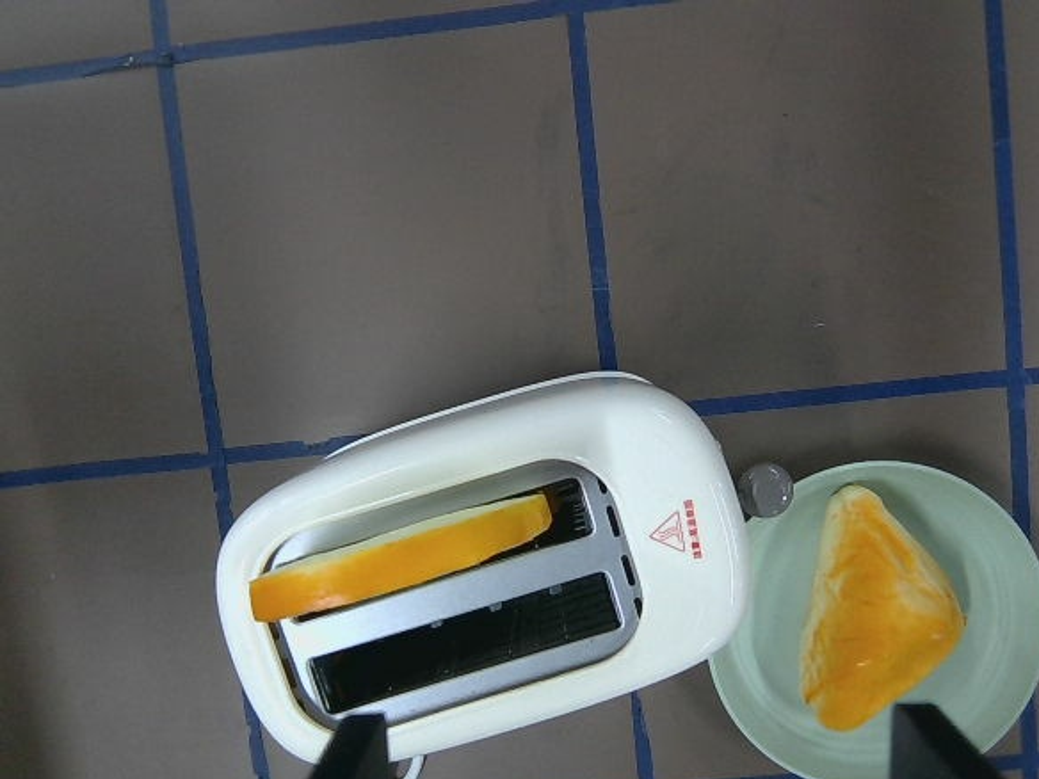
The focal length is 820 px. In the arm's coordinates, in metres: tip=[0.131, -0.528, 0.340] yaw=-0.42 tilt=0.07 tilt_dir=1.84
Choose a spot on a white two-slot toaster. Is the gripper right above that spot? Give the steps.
White two-slot toaster: at (627, 594)
Spot straight below the gripper: (622, 549)
Gap right in the picture ≈ 0.001 m
Gap up in the picture ≈ -0.019 m
Picture right, in the arm's axes = (cos(yaw), sin(yaw)) = (cos(-0.42), sin(-0.42)) = (0.913, -0.408)
Picture up, in the arm's axes = (-sin(yaw), cos(yaw)) = (0.408, 0.913)
Move = gap right × picture right + gap up × picture up = 0.001 × (0.913, -0.408) + (-0.019) × (0.408, 0.913) = (-0.007, -0.018) m
New position = tip + move = (0.131, -0.528) + (-0.007, -0.018) = (0.124, -0.546) m
Distance to move = √((-0.007)² + (-0.018)²) = 0.019 m
Lined up (within 0.02 m)? 0.019 < 0.02, so yes
